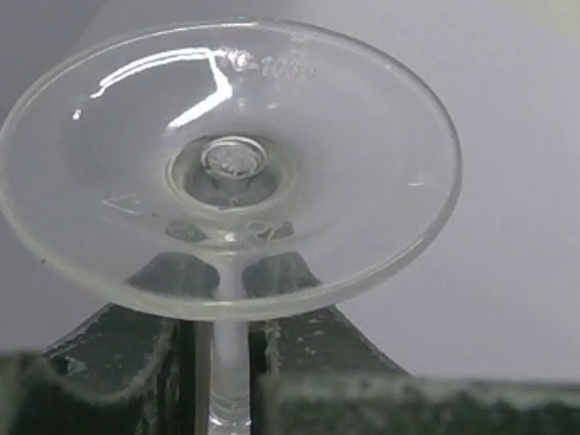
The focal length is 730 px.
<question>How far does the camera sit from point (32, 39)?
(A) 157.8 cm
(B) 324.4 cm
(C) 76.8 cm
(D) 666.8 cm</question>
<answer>(C)</answer>
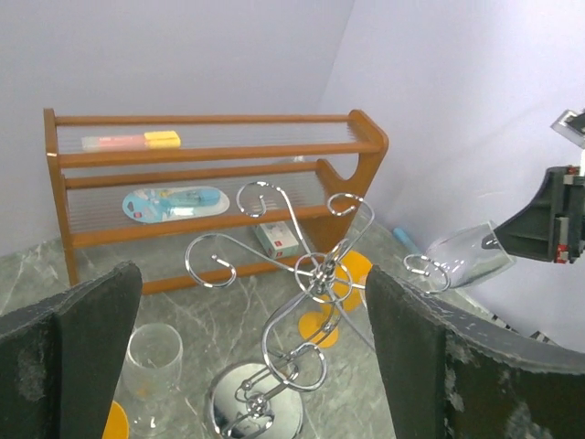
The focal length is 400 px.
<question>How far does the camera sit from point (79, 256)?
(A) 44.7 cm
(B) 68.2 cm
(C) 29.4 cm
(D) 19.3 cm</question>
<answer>(B)</answer>
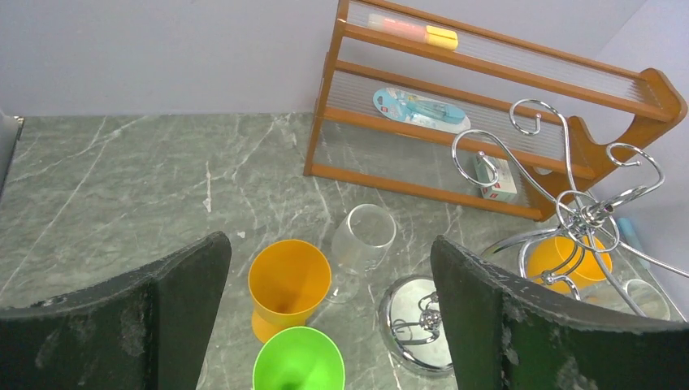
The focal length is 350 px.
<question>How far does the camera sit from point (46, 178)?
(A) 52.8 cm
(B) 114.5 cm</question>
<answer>(A)</answer>
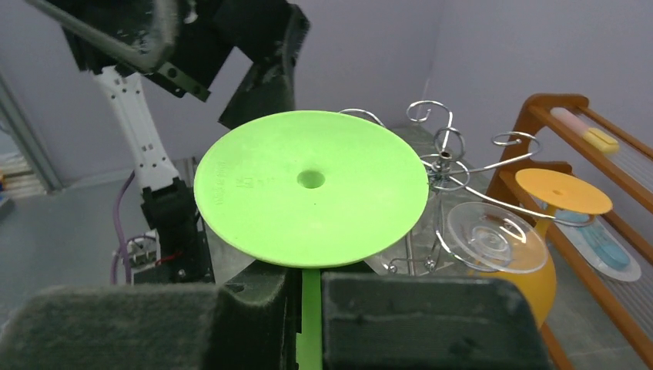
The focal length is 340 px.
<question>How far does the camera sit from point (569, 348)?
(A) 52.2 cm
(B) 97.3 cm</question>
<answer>(A)</answer>
